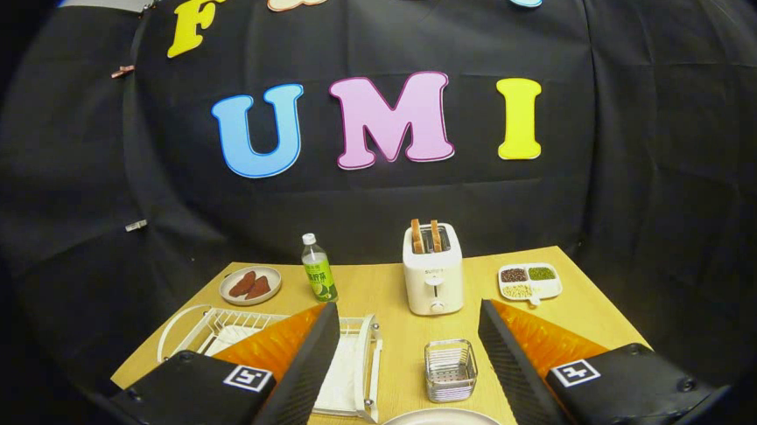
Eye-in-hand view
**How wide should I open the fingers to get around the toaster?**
117 millimeters.

